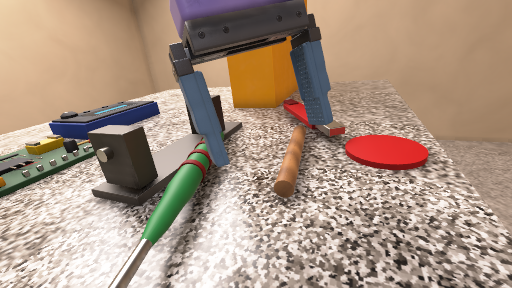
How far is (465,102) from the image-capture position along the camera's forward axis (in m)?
1.791

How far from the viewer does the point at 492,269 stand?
0.495 ft

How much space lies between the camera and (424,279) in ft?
0.490

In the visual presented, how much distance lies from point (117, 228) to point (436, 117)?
2.370 metres

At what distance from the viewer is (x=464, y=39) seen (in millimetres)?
1652

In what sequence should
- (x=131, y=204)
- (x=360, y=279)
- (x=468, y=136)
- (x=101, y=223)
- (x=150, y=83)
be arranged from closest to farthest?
(x=360, y=279) < (x=101, y=223) < (x=131, y=204) < (x=468, y=136) < (x=150, y=83)

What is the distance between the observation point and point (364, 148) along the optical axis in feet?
1.016

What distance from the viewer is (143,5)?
8.230 feet

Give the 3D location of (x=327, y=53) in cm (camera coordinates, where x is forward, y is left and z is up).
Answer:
(201.8, -63.5, 80.4)

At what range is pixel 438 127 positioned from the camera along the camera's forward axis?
1.924 m

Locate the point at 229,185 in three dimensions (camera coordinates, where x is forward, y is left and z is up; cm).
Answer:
(28.1, 3.3, -5.1)

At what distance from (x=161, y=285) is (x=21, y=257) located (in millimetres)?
148

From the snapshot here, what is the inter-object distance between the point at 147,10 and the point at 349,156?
9.758 feet

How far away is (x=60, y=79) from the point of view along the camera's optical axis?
1.962 meters

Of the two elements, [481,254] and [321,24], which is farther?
[321,24]

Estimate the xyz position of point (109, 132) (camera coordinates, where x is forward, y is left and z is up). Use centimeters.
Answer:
(25.6, 16.5, 1.3)

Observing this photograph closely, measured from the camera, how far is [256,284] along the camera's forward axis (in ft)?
0.519

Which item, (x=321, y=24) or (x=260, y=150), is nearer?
(x=260, y=150)

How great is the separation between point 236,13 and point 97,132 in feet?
0.694

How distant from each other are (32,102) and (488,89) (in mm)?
3521

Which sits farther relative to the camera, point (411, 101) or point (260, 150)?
point (411, 101)

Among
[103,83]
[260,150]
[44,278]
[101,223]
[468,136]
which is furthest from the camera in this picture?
[103,83]

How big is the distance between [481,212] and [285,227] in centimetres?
17.1
